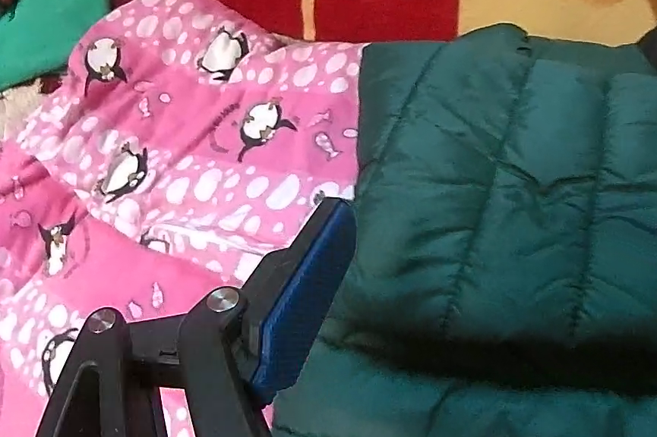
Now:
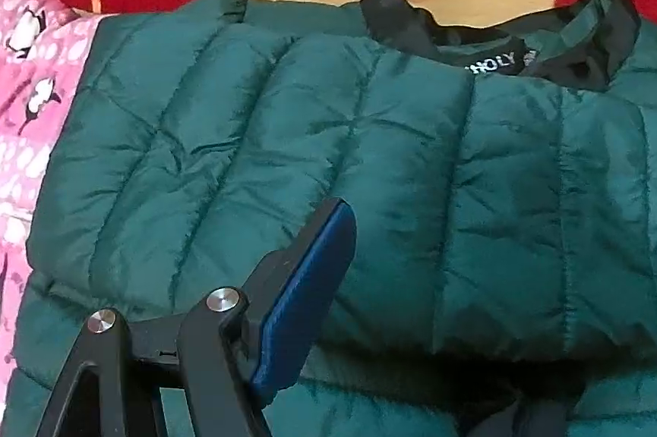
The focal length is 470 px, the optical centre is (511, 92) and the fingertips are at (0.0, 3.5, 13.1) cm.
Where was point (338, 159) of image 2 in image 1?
out of view
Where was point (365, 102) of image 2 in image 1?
out of view
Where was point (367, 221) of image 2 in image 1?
out of view
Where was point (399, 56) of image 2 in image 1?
out of view
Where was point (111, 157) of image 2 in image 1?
[449, 191]
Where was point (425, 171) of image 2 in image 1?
out of view
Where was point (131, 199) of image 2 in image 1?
[490, 234]
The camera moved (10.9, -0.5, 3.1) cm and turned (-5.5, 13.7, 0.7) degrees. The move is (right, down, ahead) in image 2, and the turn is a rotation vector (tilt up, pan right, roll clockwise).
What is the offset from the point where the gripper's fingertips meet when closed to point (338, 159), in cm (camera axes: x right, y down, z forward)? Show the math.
In image 1: out of view, so can't triangulate
Depth by eye ≈ 18.7 cm
Right of the camera ≈ -7.3 cm
Down from the camera ≈ 2.8 cm
Offset = (right, down, depth) − fingertips = (-7.3, 2.8, 18.7) − (0.0, 3.5, 13.1) = (-7.3, -0.7, 5.6) cm
If I closed now, would that point be between the fingertips? no
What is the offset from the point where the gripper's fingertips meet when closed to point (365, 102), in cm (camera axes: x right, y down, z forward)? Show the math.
In image 1: out of view, so can't triangulate
Depth by eye ≈ 21.2 cm
Right of the camera ≈ -6.8 cm
Down from the camera ≈ 0.5 cm
Offset = (right, down, depth) − fingertips = (-6.8, 0.5, 21.2) − (0.0, 3.5, 13.1) = (-6.8, -3.0, 8.1) cm
If I closed now, would that point be between the fingertips? no
